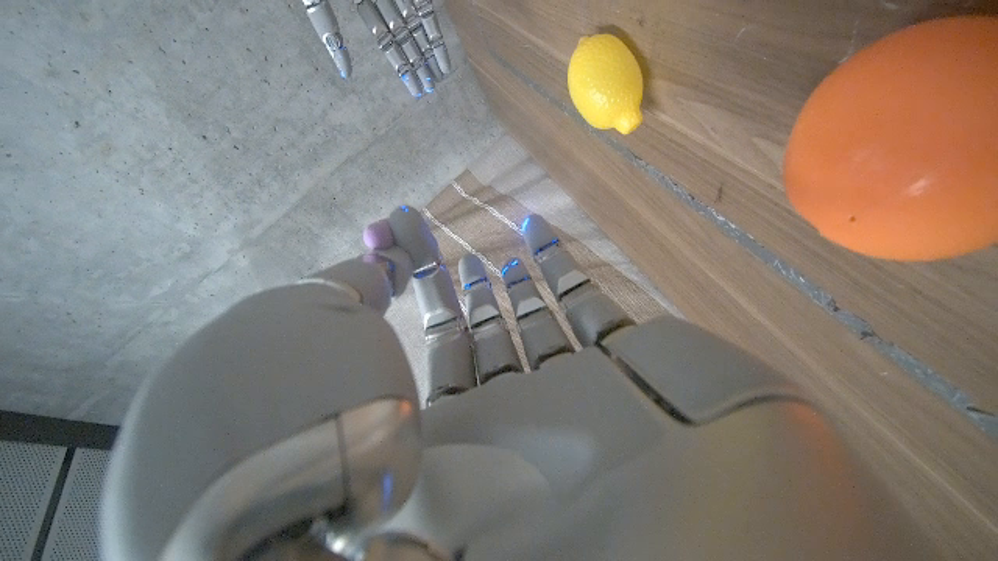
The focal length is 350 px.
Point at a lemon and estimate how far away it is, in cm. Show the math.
Pixel: (604, 70)
Edge pixels: (568, 84), (641, 84)
Size in pixels = 641 - 568 = 73 px
True size: about 5.9 cm
Depth = focal length * true size / size in pixels = 350 * 5.9 / 73 = 28.3 cm
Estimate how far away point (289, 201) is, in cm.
82.8
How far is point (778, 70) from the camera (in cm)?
19.1
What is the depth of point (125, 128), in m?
0.61
